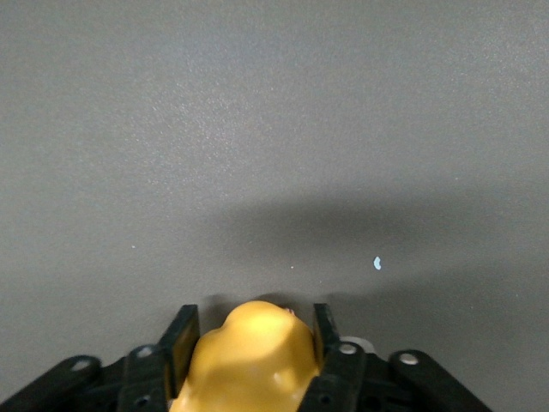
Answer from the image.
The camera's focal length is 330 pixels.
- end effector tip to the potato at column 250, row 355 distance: 31 mm.
